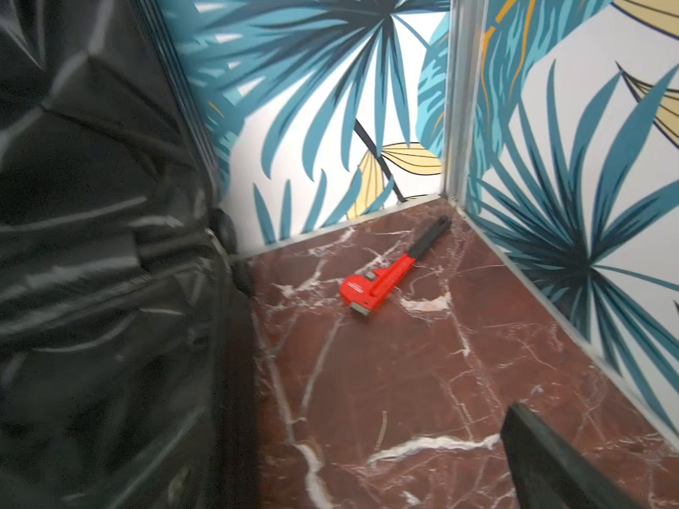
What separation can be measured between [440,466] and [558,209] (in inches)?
11.78

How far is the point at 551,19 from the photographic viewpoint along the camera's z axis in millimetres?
289

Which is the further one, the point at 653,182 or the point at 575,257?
the point at 575,257

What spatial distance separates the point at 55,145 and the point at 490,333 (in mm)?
533

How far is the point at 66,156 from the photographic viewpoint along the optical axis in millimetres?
353

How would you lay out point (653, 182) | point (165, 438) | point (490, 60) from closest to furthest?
point (165, 438) < point (653, 182) < point (490, 60)

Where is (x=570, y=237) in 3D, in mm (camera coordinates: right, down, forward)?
(277, -19, 338)

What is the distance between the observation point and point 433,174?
54.9 cm

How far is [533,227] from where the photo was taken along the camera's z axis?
1.290ft

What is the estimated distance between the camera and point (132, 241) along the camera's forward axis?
1.147 feet

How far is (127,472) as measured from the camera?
7.1 centimetres

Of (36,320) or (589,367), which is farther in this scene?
(36,320)

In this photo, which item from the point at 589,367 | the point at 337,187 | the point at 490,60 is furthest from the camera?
the point at 337,187

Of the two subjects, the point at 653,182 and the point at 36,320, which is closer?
the point at 653,182

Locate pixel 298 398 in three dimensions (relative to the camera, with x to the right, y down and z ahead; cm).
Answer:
(-4.4, 14.8, 32.9)

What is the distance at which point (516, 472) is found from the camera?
0.09 m

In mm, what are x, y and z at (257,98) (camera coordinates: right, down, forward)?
(-113, -203, 417)

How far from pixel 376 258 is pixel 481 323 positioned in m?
0.17

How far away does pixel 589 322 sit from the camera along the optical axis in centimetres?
34.6

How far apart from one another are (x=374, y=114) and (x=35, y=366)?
0.54 metres

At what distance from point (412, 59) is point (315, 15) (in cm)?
14.8

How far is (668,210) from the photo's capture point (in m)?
0.23
